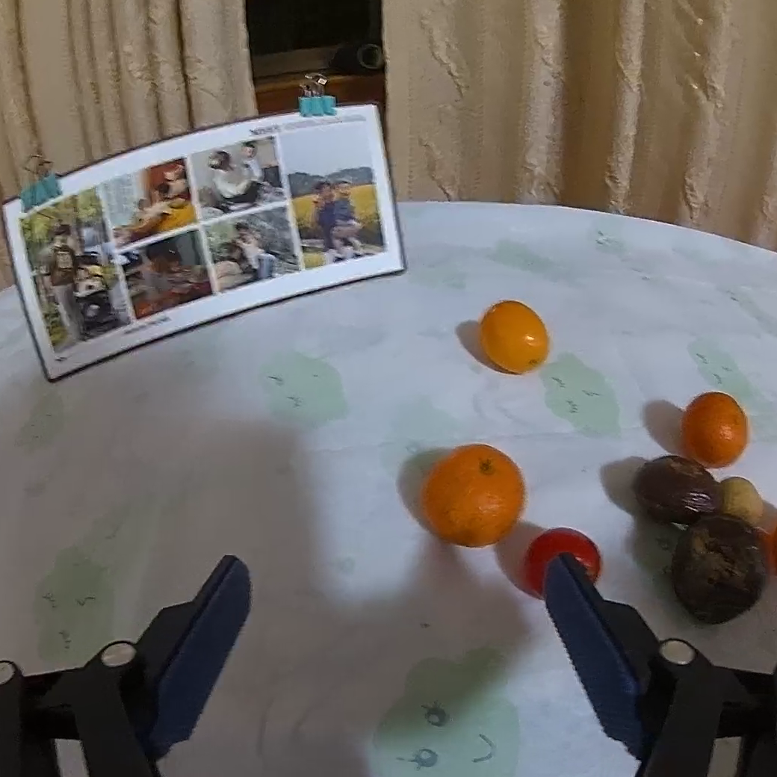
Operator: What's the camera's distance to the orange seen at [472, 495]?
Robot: 0.160 meters
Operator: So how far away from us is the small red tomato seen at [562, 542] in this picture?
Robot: 0.151 meters
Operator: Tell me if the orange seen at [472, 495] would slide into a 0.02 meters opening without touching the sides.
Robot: nope
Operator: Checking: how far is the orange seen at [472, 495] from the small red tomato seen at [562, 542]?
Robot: 0.036 meters
